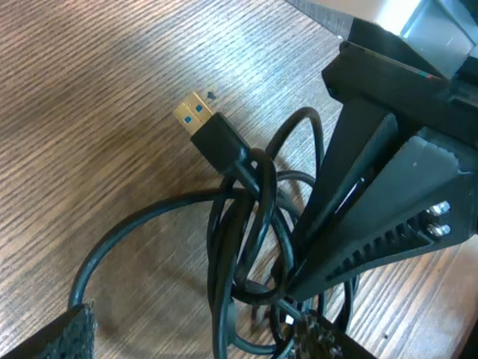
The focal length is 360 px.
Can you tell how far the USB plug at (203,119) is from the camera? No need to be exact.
It's about 13 cm away.
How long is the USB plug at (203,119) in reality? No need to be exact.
Looks like 3 cm.
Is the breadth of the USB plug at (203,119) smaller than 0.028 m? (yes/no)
yes
